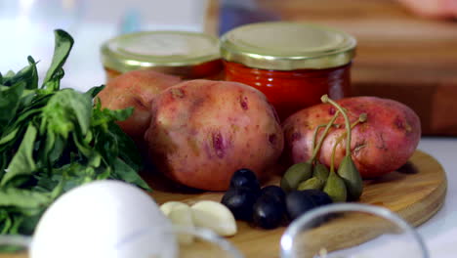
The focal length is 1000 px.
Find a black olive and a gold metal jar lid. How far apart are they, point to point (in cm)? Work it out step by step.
Black olive: at (305, 201), depth ≈ 52.7 cm
Gold metal jar lid: at (287, 46), depth ≈ 62.6 cm
Gap across the image ≈ 9.0 cm
Depth gap = 62.6 − 52.7 = 9.9 cm
Distance = √(gap across the image² + depth gap²) = √(9.0² + 9.9²) = 13.4 cm
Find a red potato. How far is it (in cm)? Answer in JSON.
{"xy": [366, 137], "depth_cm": 57.7}
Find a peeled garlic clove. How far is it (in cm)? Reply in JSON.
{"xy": [214, 217], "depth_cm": 52.7}
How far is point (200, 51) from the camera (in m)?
0.676
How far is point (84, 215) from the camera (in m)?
0.461
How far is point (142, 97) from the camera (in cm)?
59.4
